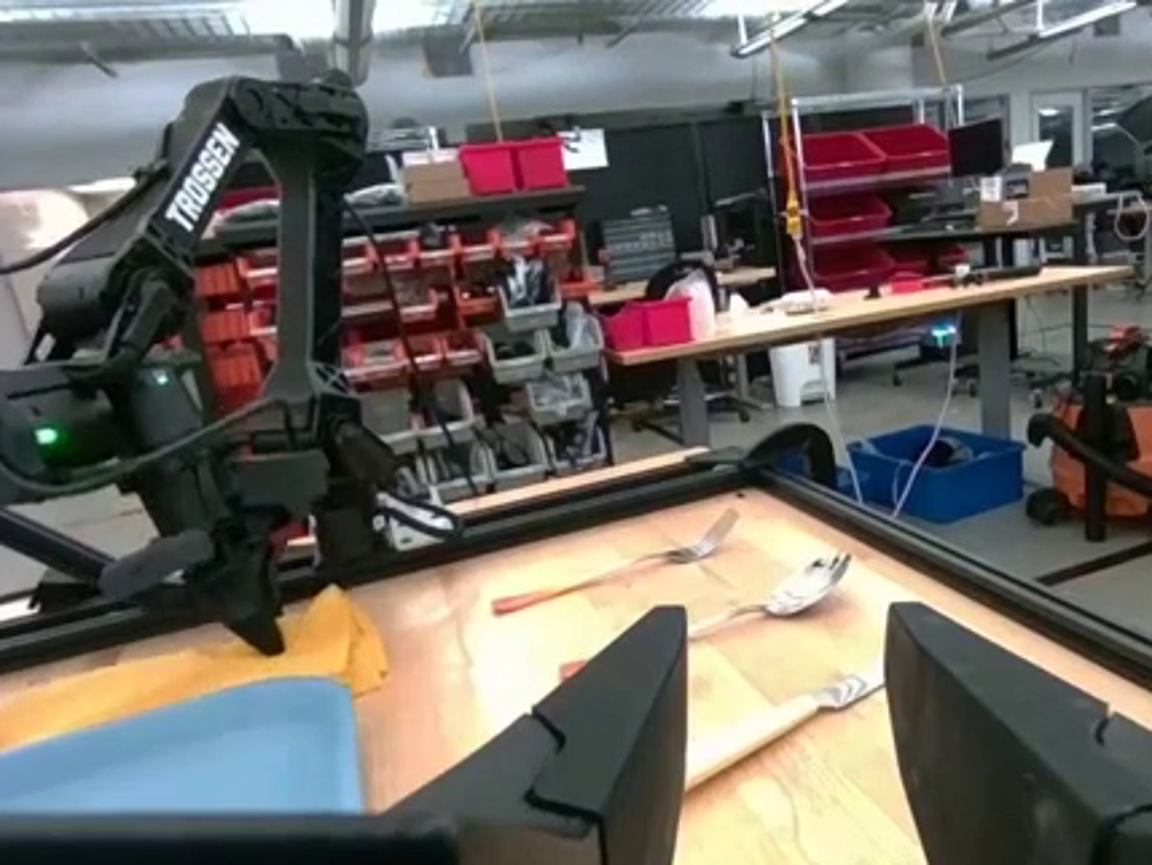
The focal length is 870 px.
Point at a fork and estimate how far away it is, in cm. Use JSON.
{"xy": [680, 554], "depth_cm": 68.7}
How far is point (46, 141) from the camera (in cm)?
454.8
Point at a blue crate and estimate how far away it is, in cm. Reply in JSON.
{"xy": [968, 487], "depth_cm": 289.4}
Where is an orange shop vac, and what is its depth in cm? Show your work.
Position in the image: (1134, 420)
Endpoints: (1147, 337), (1147, 522)
Apparent span = 522 − 337 = 185 px
True span ≈ 53.1 cm
Distance from the camera = focal length × true span ÷ apparent span = 870 × 53.1 ÷ 185 = 249.7 cm
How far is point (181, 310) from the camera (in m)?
0.568
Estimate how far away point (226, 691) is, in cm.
50.7
